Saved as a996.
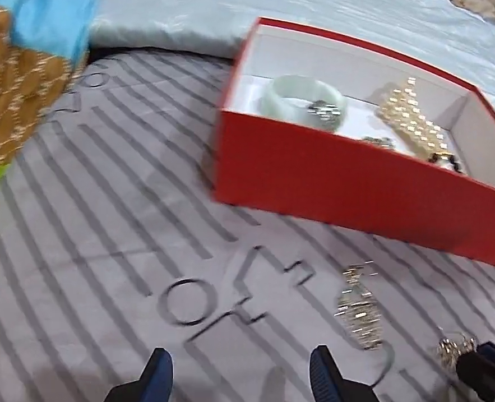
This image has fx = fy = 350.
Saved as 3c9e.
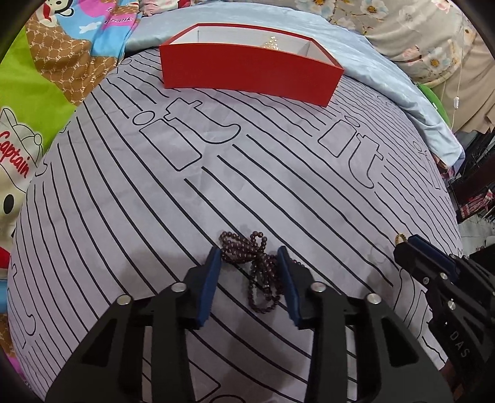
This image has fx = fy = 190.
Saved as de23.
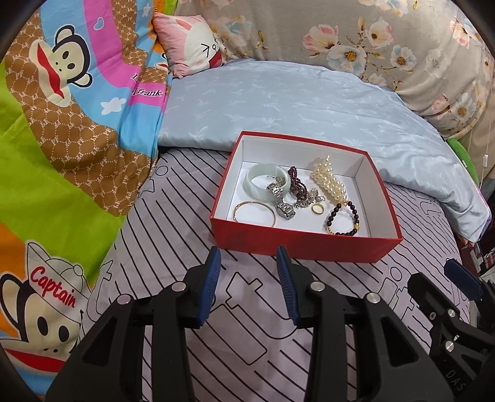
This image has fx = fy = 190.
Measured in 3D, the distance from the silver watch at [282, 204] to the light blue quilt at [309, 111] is 30.5 cm.
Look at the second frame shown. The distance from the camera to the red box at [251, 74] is 19.4 cm.
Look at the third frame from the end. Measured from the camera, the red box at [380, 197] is 18.7 cm away.
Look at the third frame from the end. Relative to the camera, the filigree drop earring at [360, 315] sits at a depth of 17.1 cm.
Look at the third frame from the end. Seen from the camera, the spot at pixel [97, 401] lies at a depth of 12.1 cm.
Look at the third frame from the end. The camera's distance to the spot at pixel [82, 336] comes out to 14.0 cm.
